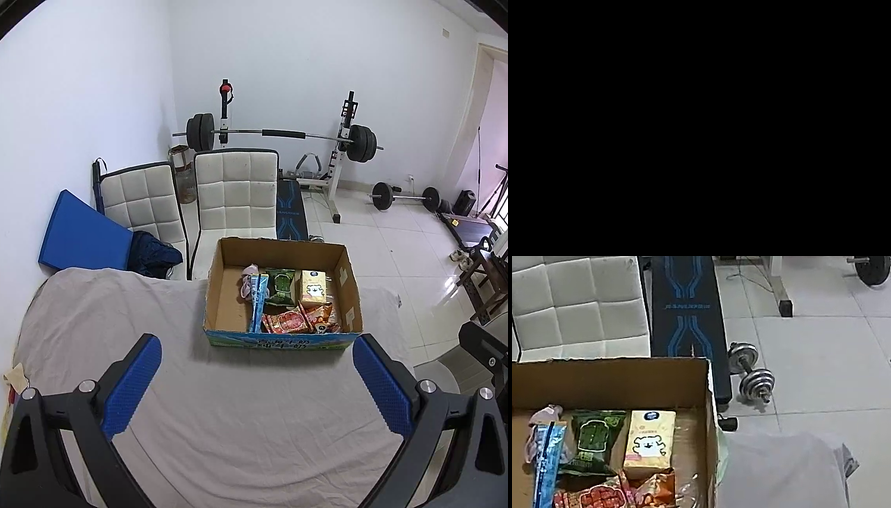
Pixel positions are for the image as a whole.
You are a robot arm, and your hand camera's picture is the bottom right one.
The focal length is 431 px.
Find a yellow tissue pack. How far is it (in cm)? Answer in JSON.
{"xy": [649, 442], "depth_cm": 56.1}
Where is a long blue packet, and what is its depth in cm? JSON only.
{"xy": [546, 463], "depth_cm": 55.2}
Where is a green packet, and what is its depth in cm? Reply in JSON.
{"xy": [591, 442], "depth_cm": 57.6}
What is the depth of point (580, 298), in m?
1.140
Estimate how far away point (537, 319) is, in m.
1.173
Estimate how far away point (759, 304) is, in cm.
193.8
